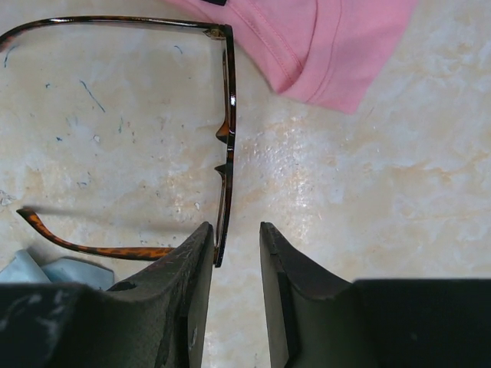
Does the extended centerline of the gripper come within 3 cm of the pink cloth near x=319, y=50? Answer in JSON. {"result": false}
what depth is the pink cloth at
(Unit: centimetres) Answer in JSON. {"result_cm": 18.2}
